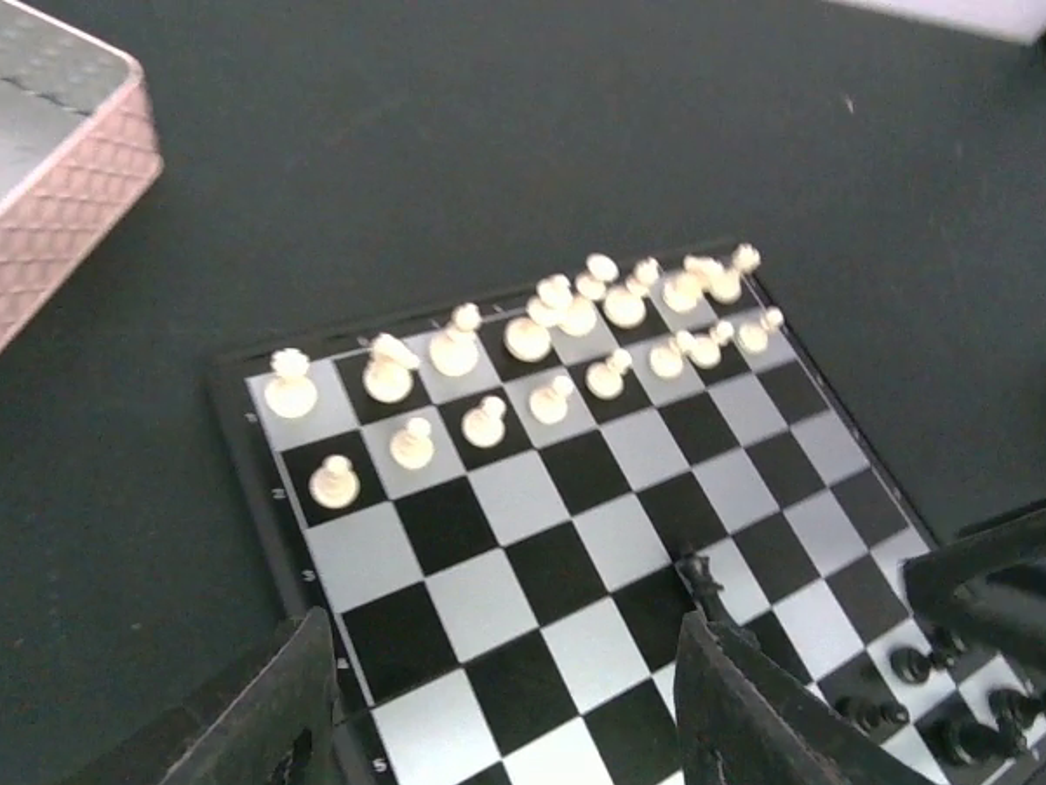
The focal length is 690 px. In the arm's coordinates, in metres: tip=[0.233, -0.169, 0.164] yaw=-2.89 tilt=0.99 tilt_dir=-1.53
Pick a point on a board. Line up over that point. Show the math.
Board: at (498, 587)
Going straight down, the gripper lands at: (375, 738)
Error right in the image ~ 0.039 m
Error up in the image ~ 0.052 m
Image right, in the arm's axes = (cos(yaw), sin(yaw)) = (cos(-2.89), sin(-2.89)) = (-0.969, -0.249)
Image up, in the arm's axes = (-sin(yaw), cos(yaw)) = (0.249, -0.969)
Move = error right * image right + error up * image up = 0.039 * (-0.969, -0.249) + 0.052 * (0.249, -0.969) = (-0.025, -0.060) m
New position = tip + move = (0.233, -0.169) + (-0.025, -0.060) = (0.208, -0.229) m
Distance to move = sqrt((-0.025)**2 + (-0.060)**2) = 0.065 m
Already lined up (within 0.02 m)? 0.065 >= 0.02, so no
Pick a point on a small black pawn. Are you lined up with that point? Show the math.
Small black pawn: at (966, 744)
Going straight down, the gripper lands at: (375, 738)
Error right in the image ~ 0.228 m
Error up in the image ~ 0.004 m
Image right, in the arm's axes = (cos(yaw), sin(yaw)) = (cos(-2.89), sin(-2.89)) = (-0.969, -0.249)
Image up, in the arm's axes = (-sin(yaw), cos(yaw)) = (0.249, -0.969)
Move = error right * image right + error up * image up = 0.228 * (-0.969, -0.249) + 0.004 * (0.249, -0.969) = (-0.220, -0.061) m
New position = tip + move = (0.233, -0.169) + (-0.220, -0.061) = (0.013, -0.230) m
Distance to move = sqrt((-0.220)**2 + (-0.061)**2) = 0.228 m
Lined up (within 0.02 m)? 0.228 >= 0.02, so no
